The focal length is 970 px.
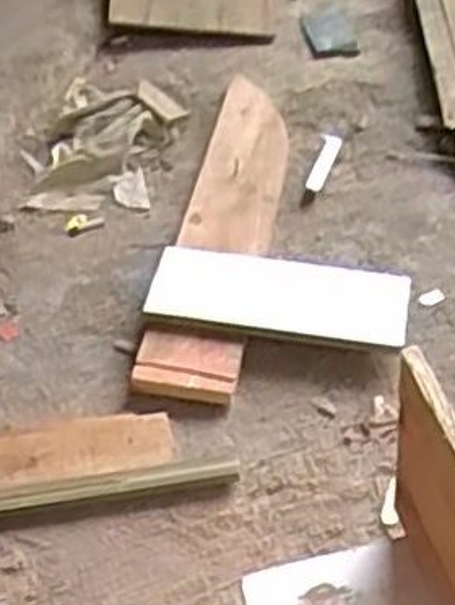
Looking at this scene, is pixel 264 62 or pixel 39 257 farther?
pixel 264 62

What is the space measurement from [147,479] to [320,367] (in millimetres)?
212

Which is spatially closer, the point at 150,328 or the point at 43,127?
the point at 150,328

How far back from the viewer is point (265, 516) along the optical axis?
0.854 m

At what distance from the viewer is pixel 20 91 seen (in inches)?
52.01

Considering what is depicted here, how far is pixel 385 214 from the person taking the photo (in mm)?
1169

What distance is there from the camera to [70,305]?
1057 mm

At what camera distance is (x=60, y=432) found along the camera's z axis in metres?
0.919

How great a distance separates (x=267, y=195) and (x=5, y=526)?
507 mm

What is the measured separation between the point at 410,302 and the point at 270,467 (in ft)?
0.842

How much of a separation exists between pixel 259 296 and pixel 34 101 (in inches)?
19.03

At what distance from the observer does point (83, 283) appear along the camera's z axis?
1086mm

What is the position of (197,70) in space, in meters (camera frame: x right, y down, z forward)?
(-0.040, -0.321, 1.382)

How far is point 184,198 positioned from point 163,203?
2.7cm

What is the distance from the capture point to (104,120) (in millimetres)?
1255

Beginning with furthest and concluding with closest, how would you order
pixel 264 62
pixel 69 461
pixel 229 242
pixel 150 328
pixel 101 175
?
pixel 264 62
pixel 101 175
pixel 229 242
pixel 150 328
pixel 69 461

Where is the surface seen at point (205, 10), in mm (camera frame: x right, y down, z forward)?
(-30, -427, 1461)

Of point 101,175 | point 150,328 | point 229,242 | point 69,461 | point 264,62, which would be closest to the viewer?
point 69,461

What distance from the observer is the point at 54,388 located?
0.972 meters

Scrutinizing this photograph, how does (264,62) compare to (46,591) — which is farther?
(264,62)

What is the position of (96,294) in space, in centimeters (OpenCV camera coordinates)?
(-14.0, -0.8, 107.0)

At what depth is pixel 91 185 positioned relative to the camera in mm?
1203

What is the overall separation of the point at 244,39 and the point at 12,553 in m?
0.865
